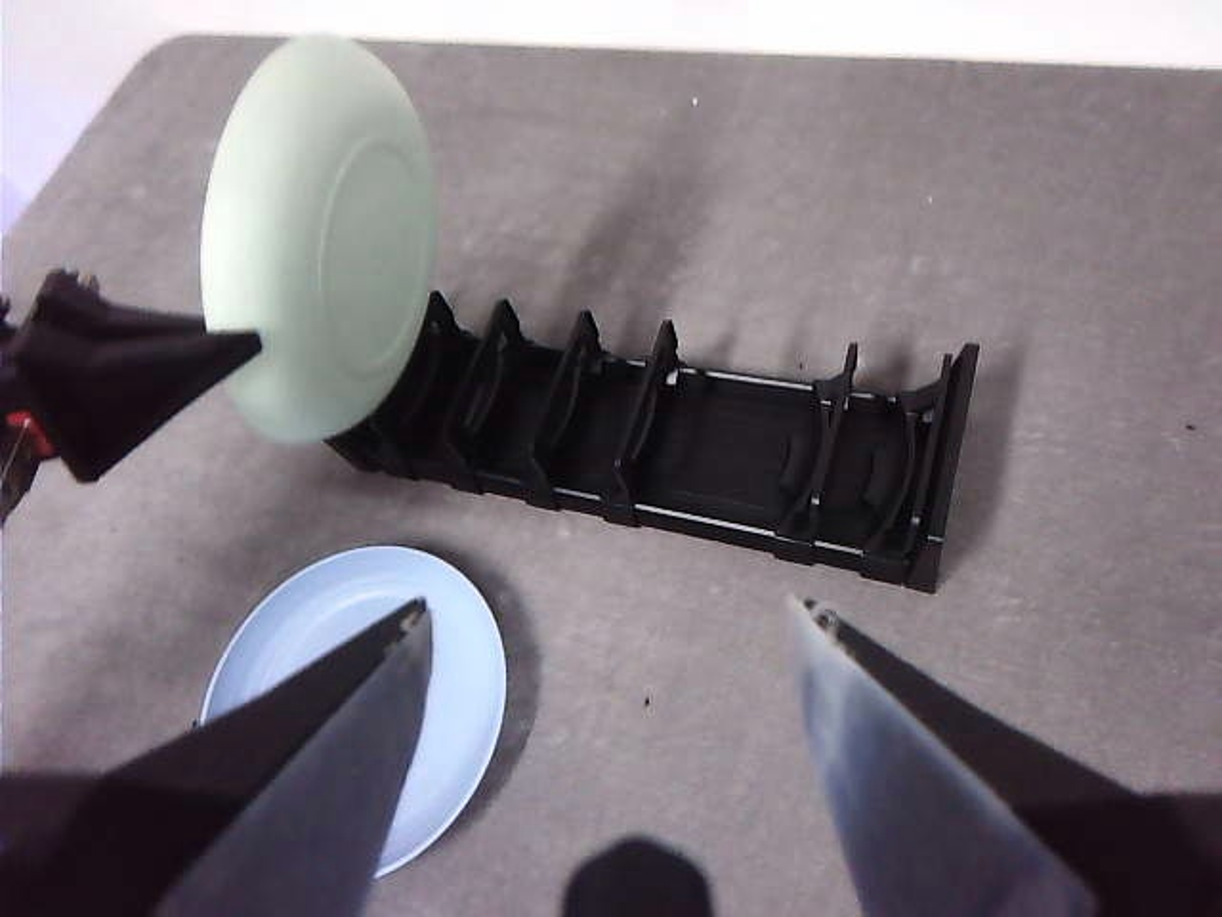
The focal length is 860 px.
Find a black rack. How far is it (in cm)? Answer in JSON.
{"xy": [871, 495], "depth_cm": 50.9}
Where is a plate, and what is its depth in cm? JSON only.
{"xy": [319, 205], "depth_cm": 39.7}
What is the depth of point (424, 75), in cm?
81.5
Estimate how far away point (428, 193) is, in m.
0.487
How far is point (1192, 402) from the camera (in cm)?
50.3
